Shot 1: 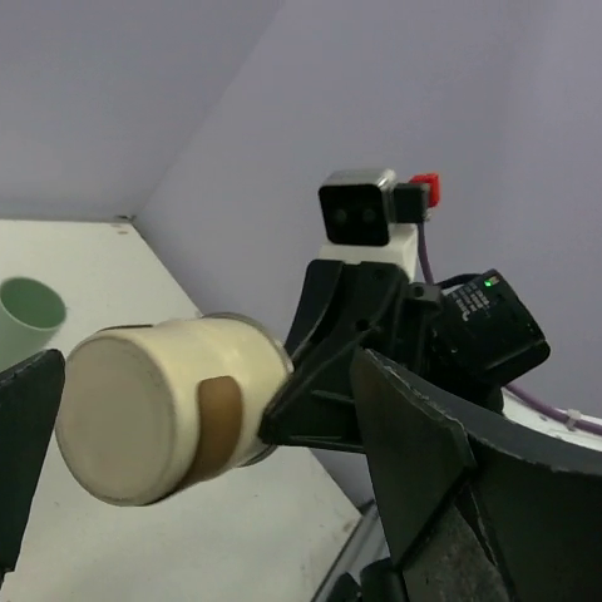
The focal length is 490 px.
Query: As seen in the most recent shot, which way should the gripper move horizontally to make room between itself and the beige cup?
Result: Right
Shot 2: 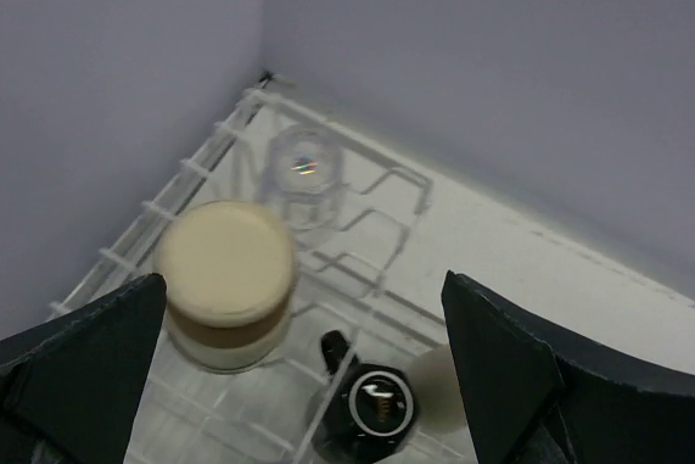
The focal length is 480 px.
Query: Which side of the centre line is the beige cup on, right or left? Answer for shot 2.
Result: Left
